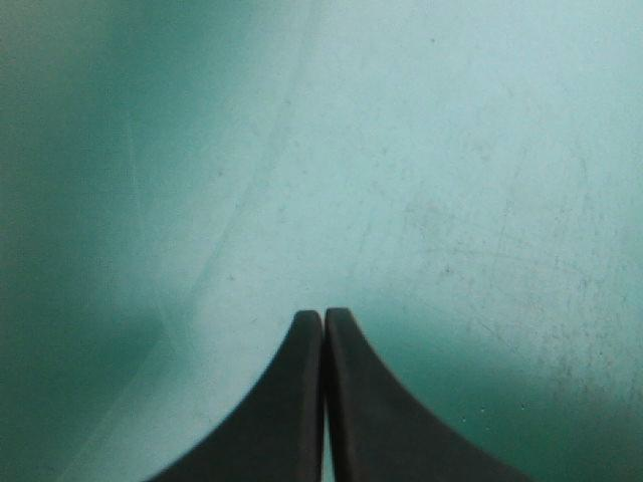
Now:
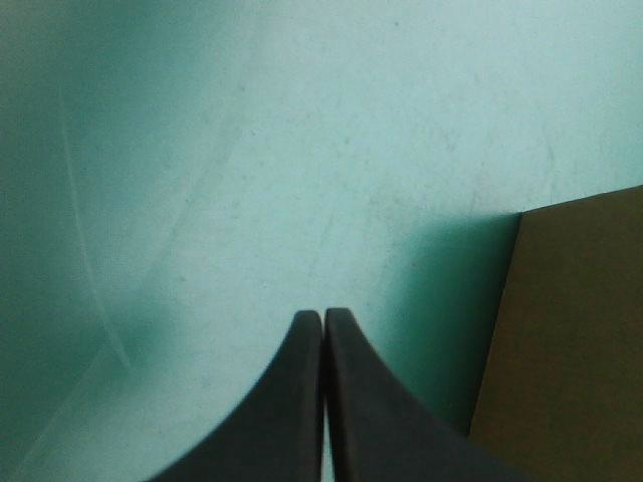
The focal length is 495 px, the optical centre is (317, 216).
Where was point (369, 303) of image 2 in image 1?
[404, 307]
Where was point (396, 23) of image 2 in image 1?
[432, 39]
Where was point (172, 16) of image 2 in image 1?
[225, 35]
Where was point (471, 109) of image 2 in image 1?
[505, 122]
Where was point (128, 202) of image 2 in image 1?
[184, 206]
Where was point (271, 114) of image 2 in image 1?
[314, 126]
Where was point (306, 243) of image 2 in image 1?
[346, 247]
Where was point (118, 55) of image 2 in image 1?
[177, 71]
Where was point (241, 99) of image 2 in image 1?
[287, 112]
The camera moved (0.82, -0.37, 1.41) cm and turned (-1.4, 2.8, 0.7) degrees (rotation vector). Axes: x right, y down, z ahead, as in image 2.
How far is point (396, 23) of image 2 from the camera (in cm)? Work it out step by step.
Match in image 1: (432, 39)
Lens distortion: small
With the camera's turn undone = (432, 39) rotated by (1.4, -2.8, -0.7) degrees = (405, 26)
Disparity in x = 405 - 396 = 9 px, too small to triangulate
Estimated depth ≈ 30.6 cm
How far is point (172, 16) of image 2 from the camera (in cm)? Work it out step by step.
Match in image 1: (225, 35)
Lens distortion: small
With the camera's turn undone = (225, 35) rotated by (1.4, -2.8, -0.7) degrees = (196, 20)
Disparity in x = 196 - 172 = 24 px
Pixels from centre = 196 - 317 = -121 px
Depth = (focal length * move right - pixels from centre * move ahead) / disparity = (495 * 0.82 - (-121) * 1.41) / 24 = (405.9 - (-170.61)) / 24 = 576.51 / 24 = 24.0 cm
